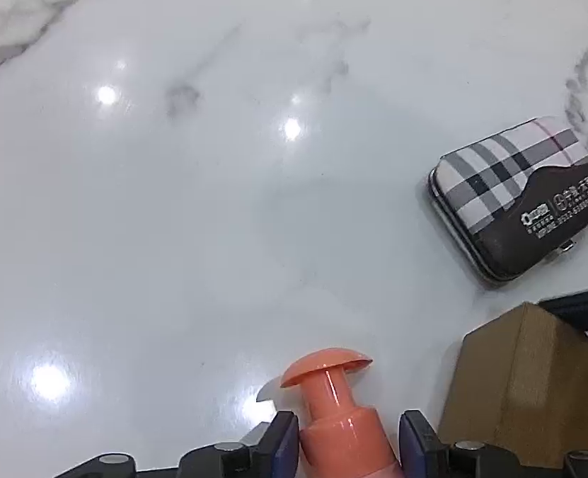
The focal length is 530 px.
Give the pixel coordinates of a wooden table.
I can't see the wooden table here.

From where this photo was taken, how far away is the spot at <393, 445>? In metres, please.
0.172 m.

Taking depth into account, what's the distance between the pink pump bottle seen at <345, 450> and the spot at <102, 12>? In metres, please.
0.216 m.

Point to a white marble table, then give the depth in metres.
<141, 145>, 0.200 m

